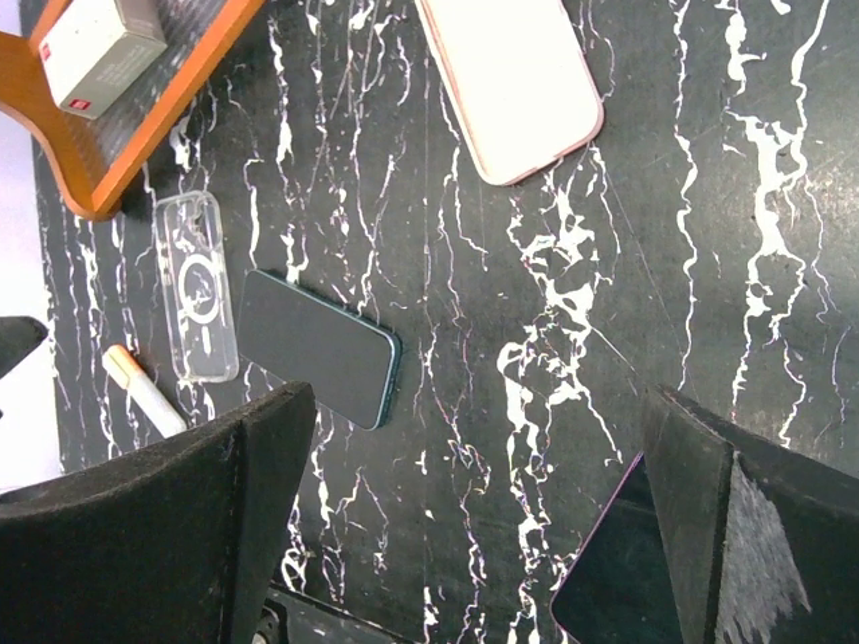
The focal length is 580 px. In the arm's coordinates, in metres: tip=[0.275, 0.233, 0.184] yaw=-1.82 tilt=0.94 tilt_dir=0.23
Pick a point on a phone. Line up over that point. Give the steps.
Phone: pixel (308, 341)
Spot straight below the gripper: (662, 340)
Gap right in the picture: about -0.245 m
Gap up in the picture: about -0.012 m
Picture right, in the arm's axes = (cos(yaw), sin(yaw)) = (cos(-1.82), sin(-1.82)) = (-0.247, -0.969)
Picture up, in the arm's axes = (-sin(yaw), cos(yaw)) = (0.969, -0.247)
Move = gap right * picture right + gap up * picture up = -0.245 * (-0.247, -0.969) + (-0.012) * (0.969, -0.247) = (0.049, 0.240) m
New position = tip + move = (0.275, 0.233) + (0.049, 0.240) = (0.324, 0.473) m
Distance to move = sqrt(0.049^2 + 0.240^2) = 0.245 m
Lined up before moving (within 0.02 m)? 0.245 >= 0.02, so no
